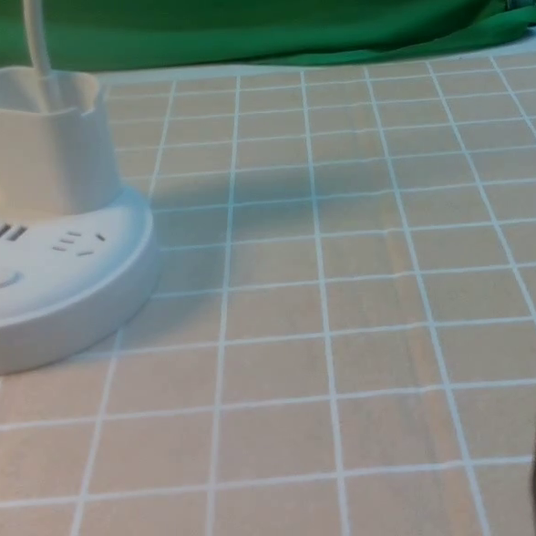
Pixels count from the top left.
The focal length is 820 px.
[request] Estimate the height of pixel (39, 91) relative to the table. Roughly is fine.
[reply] 84 mm
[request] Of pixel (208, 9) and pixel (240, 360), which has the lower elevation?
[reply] pixel (240, 360)
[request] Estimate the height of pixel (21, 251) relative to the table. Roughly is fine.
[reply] 32 mm
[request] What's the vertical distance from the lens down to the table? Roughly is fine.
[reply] 254 mm
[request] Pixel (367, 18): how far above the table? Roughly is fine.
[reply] 26 mm
